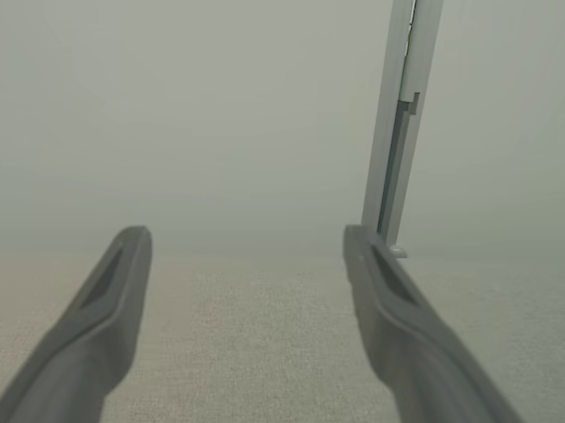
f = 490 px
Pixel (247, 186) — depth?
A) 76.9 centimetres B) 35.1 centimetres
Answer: A) 76.9 centimetres
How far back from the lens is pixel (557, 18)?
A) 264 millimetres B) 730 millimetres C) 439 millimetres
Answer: B) 730 millimetres
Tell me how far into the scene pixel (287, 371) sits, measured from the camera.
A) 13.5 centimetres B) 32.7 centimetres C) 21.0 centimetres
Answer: B) 32.7 centimetres
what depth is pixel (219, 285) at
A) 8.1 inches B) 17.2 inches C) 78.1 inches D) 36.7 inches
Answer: B) 17.2 inches
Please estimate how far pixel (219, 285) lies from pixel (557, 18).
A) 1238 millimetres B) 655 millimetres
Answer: B) 655 millimetres
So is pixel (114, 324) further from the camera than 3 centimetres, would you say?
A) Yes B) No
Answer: A) Yes
